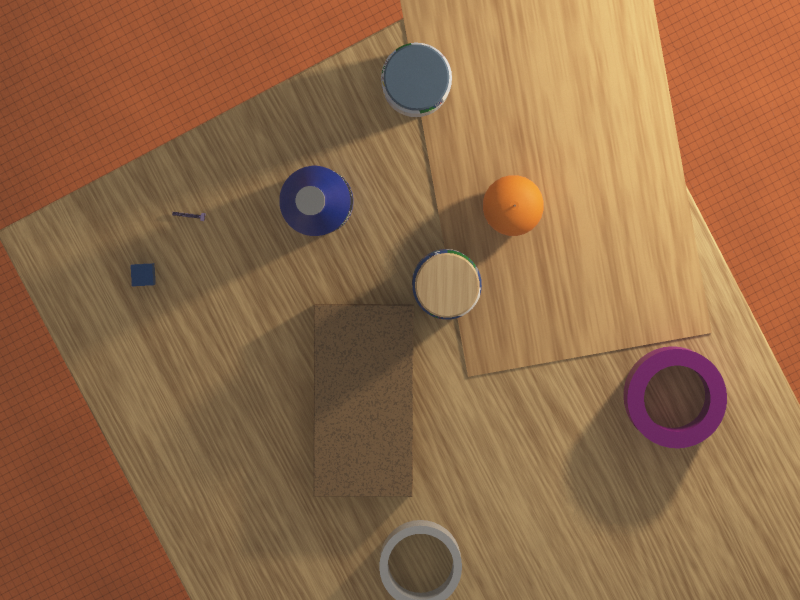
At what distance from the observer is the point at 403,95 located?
2530mm

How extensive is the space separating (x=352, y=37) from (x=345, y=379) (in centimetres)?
87.3

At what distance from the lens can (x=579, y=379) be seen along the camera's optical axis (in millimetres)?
2669

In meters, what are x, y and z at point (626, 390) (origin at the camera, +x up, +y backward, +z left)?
(-0.104, -2.638, -0.260)

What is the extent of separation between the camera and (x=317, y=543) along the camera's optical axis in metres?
2.677

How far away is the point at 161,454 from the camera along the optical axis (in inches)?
105.24

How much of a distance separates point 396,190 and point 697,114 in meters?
0.848

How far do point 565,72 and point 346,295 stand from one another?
361 millimetres

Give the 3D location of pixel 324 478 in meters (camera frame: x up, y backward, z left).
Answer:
(-0.205, -2.639, 0.087)

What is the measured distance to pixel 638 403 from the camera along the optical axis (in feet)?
8.600

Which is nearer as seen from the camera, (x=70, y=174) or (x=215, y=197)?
(x=215, y=197)

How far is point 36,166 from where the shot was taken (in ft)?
11.074

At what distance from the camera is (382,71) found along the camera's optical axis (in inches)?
100.32

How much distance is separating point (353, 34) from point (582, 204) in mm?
811

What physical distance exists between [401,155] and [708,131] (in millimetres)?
847

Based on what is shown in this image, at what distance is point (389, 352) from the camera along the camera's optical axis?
2.633 metres

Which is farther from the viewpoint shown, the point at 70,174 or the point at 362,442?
the point at 70,174

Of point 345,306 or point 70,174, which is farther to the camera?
point 70,174

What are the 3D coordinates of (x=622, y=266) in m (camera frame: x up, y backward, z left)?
(0.039, -2.661, -0.258)

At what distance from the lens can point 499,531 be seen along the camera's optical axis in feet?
8.779

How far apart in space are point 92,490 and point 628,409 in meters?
1.063
